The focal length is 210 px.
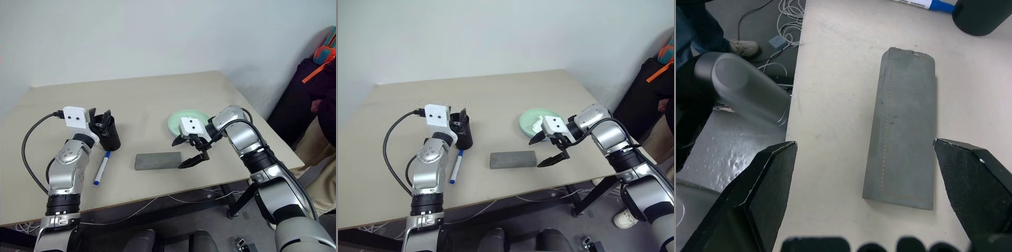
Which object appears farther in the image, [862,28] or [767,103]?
[767,103]

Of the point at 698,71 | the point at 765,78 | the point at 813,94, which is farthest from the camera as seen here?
the point at 765,78

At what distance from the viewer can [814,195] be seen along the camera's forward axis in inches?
7.42

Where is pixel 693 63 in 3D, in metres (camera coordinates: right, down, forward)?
(-0.236, -0.099, 0.325)

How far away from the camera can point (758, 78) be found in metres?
0.39

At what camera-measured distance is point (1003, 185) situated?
0.06 meters

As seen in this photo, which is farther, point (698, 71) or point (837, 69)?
point (698, 71)

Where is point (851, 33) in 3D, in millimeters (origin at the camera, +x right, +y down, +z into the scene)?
(12, -114, 255)

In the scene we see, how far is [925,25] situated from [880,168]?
20.9 cm

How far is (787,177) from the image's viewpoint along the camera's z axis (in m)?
0.09

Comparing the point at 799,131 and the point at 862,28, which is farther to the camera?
the point at 862,28

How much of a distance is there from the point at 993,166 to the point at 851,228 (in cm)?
14.3

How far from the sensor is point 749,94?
37.6 centimetres

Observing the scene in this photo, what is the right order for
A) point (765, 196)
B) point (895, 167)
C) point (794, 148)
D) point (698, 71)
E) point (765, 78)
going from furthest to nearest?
point (765, 78)
point (698, 71)
point (895, 167)
point (794, 148)
point (765, 196)

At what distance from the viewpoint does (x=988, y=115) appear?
22.7cm

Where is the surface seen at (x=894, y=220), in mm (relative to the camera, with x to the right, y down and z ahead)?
(48, 86, 187)

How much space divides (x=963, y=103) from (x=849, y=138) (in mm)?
137

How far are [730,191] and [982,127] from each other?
0.801ft

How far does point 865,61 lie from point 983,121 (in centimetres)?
14.7

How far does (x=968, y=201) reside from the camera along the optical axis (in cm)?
7.6

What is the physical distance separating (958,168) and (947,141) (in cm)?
1.4

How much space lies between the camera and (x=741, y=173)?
6.8 centimetres

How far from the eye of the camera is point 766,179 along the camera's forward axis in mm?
68
